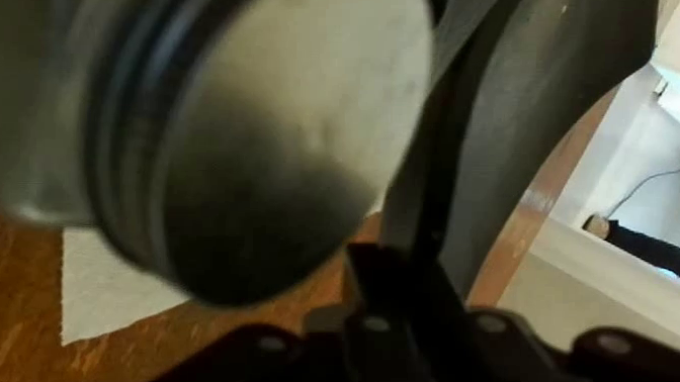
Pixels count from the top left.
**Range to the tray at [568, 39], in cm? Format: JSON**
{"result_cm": 17.9}

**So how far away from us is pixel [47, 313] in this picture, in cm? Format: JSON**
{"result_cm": 20.4}

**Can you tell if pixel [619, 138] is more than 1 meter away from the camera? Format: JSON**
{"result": true}

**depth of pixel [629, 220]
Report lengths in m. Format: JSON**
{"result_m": 4.090}

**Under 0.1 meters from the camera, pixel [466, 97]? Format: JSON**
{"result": false}

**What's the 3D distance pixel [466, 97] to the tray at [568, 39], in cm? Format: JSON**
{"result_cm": 3.4}

